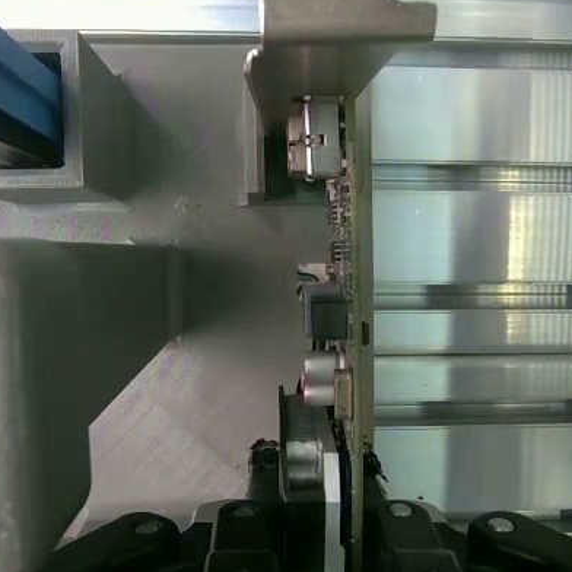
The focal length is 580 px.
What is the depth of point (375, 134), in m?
0.187
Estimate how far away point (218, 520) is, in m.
0.102
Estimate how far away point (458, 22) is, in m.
0.185
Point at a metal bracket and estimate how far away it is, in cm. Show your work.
Position in the image: (334, 24)
Edge pixels: (263, 34), (432, 34)
Apparent span = 432 − 263 = 169 px
Actual span ≈ 1.8 cm
Distance = focal length × actual span ÷ apparent span = 580 × 1.8 ÷ 169 = 6.2 cm
